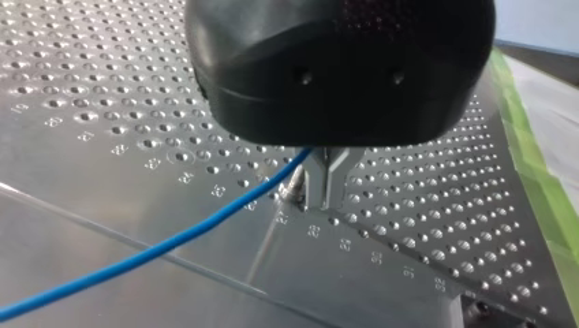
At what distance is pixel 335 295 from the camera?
21.1cm

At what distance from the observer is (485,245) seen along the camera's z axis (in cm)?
28.7

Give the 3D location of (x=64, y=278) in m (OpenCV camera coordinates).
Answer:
(-0.094, 0.041, 0.170)

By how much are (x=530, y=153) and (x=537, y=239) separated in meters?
0.15

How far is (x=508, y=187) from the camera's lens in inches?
14.23

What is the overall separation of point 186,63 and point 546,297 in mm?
308

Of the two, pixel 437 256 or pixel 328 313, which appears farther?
pixel 437 256

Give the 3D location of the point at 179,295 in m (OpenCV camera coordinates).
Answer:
(-0.050, 0.052, 0.182)

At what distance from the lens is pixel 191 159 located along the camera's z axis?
0.25 m

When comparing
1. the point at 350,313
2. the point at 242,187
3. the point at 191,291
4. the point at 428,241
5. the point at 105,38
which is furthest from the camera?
the point at 105,38

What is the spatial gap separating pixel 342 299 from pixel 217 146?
124 mm

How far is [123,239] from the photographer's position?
0.636 feet

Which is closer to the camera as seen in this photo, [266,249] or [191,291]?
[191,291]

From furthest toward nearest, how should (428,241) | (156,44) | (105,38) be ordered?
1. (156,44)
2. (105,38)
3. (428,241)

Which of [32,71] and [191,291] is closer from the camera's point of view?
[191,291]

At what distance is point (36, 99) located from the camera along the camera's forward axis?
0.803 ft

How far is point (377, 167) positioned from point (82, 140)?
0.20 meters

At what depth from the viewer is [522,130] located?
0.48 m

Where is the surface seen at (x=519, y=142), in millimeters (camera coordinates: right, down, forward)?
(242, -37, 448)

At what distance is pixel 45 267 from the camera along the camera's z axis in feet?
0.56

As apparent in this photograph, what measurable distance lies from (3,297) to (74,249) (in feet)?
0.10

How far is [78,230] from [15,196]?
34 millimetres

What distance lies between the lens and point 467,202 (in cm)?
32.2
